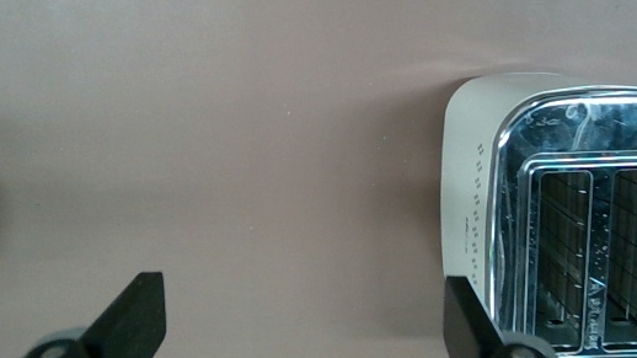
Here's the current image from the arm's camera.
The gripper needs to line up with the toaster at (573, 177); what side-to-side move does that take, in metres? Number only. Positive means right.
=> 0.183
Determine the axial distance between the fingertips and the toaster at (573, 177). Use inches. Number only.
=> 7.1
